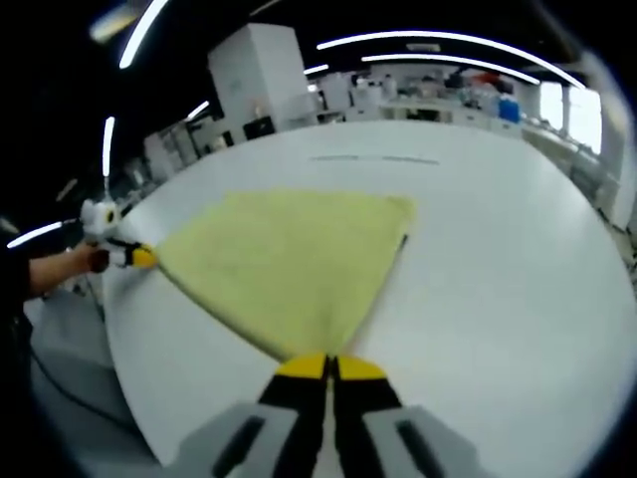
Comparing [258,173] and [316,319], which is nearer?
[316,319]

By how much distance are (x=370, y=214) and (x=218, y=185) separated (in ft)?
1.634

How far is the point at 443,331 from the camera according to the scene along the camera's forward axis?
4.98 inches

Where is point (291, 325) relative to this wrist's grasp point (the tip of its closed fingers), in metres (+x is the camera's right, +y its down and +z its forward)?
(-0.036, -0.009, 0.015)

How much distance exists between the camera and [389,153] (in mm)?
406

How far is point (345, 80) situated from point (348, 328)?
2589 millimetres

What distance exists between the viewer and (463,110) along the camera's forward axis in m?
1.496

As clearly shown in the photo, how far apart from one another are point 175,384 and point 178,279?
145mm

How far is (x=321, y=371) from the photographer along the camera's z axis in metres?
0.092

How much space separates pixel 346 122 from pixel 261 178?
722mm

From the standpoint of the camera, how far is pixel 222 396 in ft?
0.389

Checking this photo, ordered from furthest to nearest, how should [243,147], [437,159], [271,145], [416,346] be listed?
[243,147], [271,145], [437,159], [416,346]

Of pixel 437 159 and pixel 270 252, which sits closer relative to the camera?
pixel 270 252

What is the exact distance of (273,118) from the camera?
2245mm

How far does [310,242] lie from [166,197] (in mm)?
907

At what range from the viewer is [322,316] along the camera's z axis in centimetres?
14.3

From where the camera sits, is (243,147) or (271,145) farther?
(243,147)

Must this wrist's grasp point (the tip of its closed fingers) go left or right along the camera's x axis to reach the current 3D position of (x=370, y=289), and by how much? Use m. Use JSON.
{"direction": "right", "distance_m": 0.022}

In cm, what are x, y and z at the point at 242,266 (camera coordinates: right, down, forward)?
(-8.6, 0.7, 20.2)

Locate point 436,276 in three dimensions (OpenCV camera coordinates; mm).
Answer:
(93, 14, 161)

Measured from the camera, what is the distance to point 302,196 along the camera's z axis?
297 millimetres

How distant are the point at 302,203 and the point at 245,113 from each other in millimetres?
3035

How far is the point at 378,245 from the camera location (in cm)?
18.3

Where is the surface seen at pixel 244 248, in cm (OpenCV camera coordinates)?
(-9.2, -1.3, 22.3)

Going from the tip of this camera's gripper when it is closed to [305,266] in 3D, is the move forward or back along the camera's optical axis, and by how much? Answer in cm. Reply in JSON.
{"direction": "forward", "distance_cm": 5.4}

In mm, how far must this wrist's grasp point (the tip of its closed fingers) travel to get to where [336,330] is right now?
11

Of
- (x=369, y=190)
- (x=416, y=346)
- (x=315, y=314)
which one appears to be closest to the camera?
(x=416, y=346)
